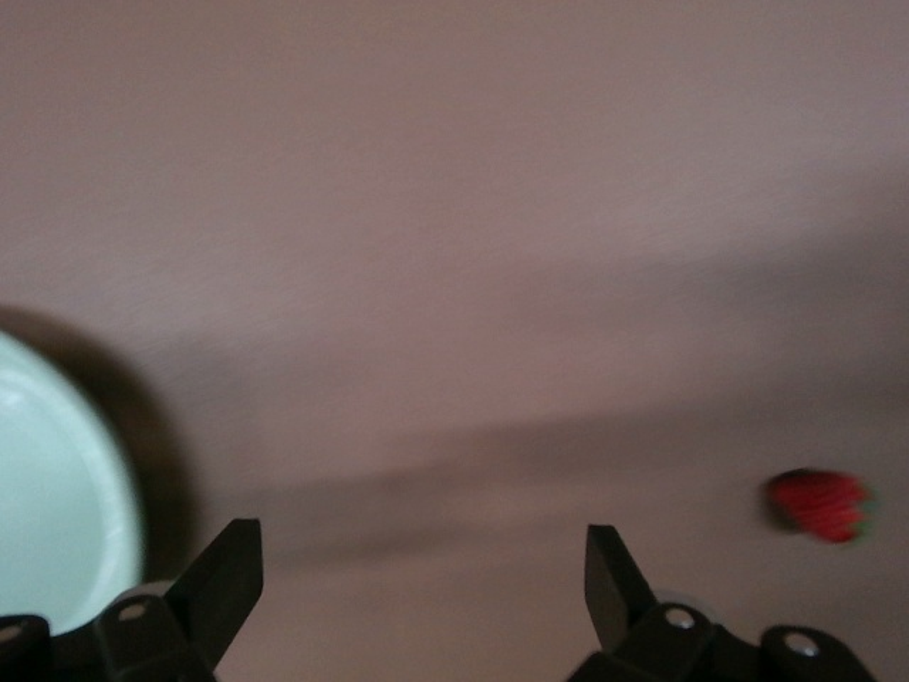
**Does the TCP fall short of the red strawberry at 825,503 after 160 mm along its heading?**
no

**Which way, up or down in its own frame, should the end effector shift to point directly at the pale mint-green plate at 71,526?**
down

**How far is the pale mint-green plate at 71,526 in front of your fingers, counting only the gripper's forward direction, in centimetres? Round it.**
8 cm

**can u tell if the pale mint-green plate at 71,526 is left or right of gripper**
left

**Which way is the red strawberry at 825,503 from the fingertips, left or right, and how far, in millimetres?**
170 mm right

